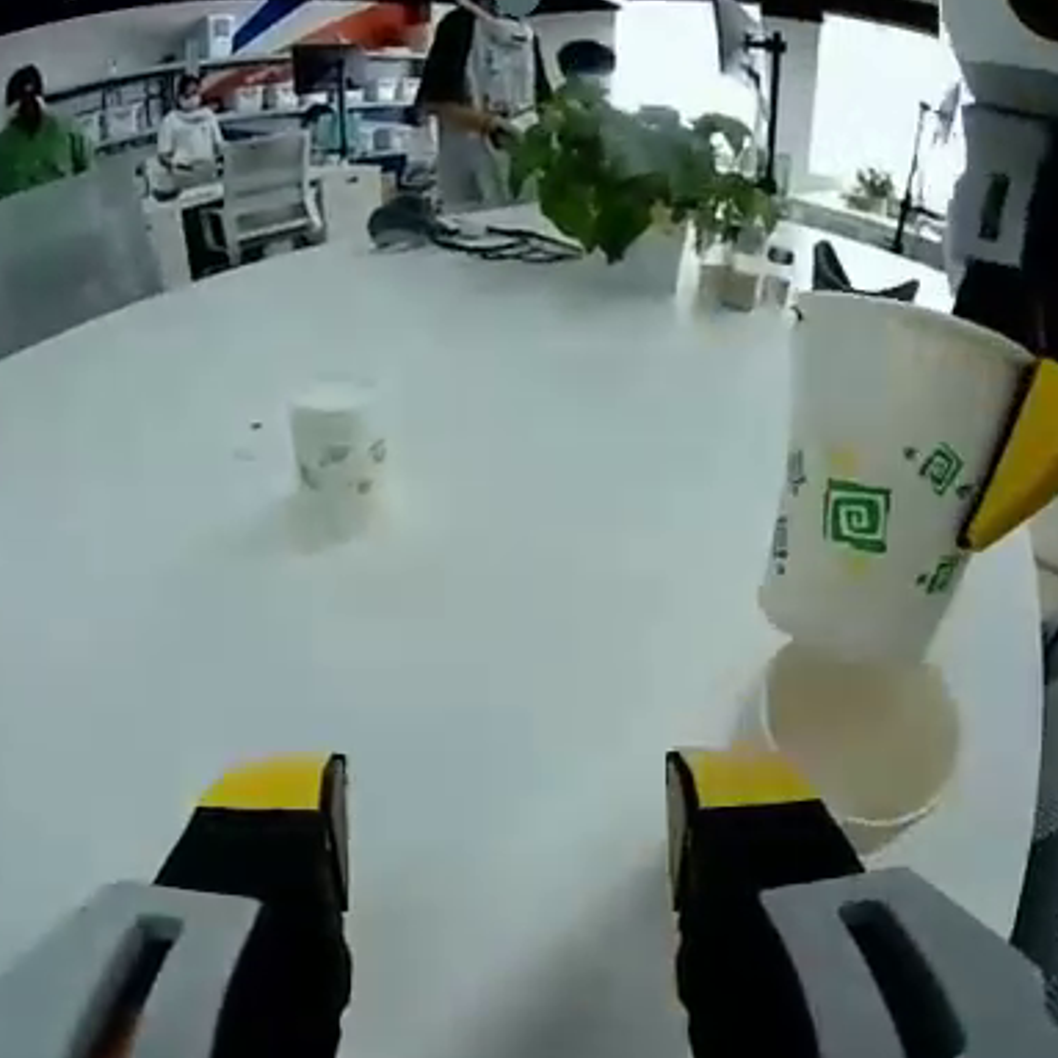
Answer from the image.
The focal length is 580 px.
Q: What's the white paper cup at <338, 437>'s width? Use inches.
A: Approximately 2.1 inches
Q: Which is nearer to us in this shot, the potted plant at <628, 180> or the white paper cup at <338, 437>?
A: The white paper cup
